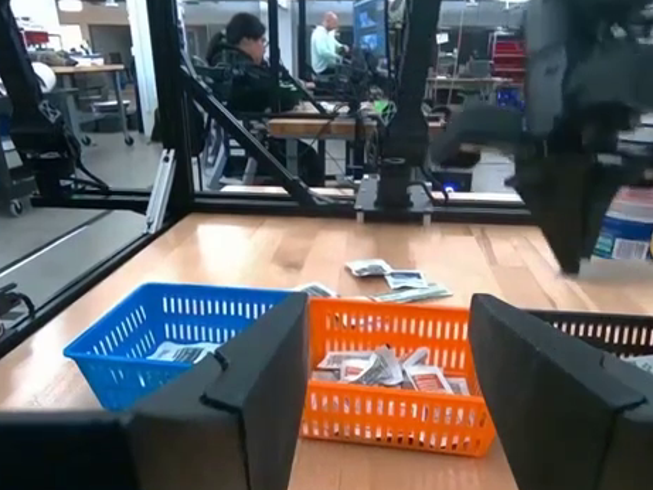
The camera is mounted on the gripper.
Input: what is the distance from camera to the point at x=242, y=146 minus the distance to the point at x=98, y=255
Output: ~119 mm
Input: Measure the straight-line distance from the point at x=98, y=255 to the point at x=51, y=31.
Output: ~4453 mm
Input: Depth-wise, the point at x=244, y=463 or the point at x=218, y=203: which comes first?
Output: the point at x=244, y=463
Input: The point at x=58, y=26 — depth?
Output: ~4069 mm
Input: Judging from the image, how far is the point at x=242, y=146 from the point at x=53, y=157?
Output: ~346 mm
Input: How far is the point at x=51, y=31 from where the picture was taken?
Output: ~4068 mm
